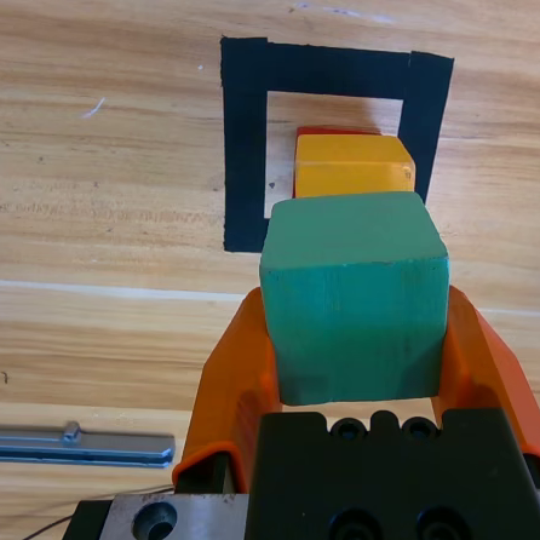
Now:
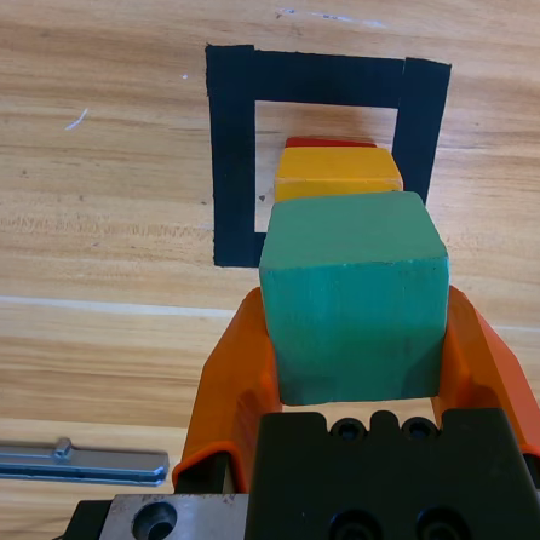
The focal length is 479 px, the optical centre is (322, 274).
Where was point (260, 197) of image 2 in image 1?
[270, 184]
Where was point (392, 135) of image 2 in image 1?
[398, 125]
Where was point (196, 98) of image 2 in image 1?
[211, 88]
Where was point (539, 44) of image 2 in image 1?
[536, 39]
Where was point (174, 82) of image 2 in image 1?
[190, 73]
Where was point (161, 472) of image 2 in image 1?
[169, 454]
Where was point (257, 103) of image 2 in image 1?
[269, 93]
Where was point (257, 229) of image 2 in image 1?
[266, 215]
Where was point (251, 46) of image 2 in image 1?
[264, 39]
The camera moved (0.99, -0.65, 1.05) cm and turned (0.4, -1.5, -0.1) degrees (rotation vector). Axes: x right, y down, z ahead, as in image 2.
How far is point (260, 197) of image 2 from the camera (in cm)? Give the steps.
Same point in image 1: (270, 184)
Lens distortion: small
Without the rotation = (270, 184) rotated by (-0.4, 1.5, 0.1) degrees = (283, 188)
Disparity in x = 283 - 260 = 23 px
Pixels from centre = 283 - 322 = -39 px
Depth = (focal length * move right - pixels from centre * move ahead) / disparity = (479 * 0.99 - (-39) * 1.05) / 23 = (474.21 - (-40.95)) / 23 = 515.16 / 23 = 22.4 cm
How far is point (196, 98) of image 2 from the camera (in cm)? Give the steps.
Same point in image 1: (211, 88)
Lens distortion: small
Without the rotation = (211, 88) rotated by (-0.4, 1.5, 0.1) degrees = (225, 93)
Disparity in x = 225 - 196 = 29 px
Pixels from centre = 225 - 322 = -97 px
Depth = (focal length * move right - pixels from centre * move ahead) / disparity = (479 * 0.99 - (-97) * 1.05) / 29 = (474.21 - (-101.85)) / 29 = 576.06 / 29 = 19.9 cm
